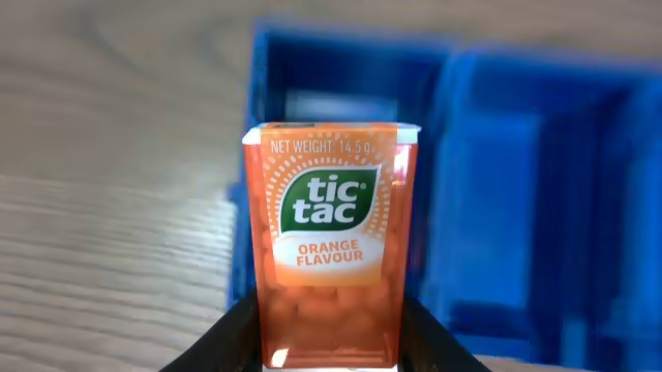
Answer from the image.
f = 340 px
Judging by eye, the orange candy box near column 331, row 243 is 73 mm from the camera.
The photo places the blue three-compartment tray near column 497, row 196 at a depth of 245 mm.
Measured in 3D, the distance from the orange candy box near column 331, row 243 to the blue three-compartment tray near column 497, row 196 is 213 mm.
